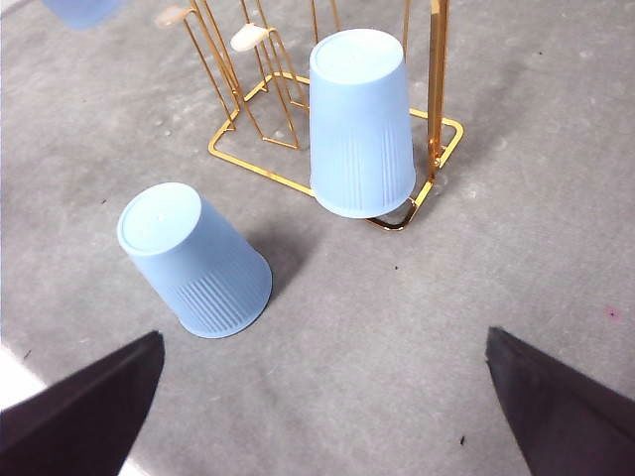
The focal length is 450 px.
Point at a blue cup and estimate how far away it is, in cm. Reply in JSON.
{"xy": [196, 262], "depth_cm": 28.0}
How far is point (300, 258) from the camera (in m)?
0.37
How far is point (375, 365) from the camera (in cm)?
31.3
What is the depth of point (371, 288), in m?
0.34
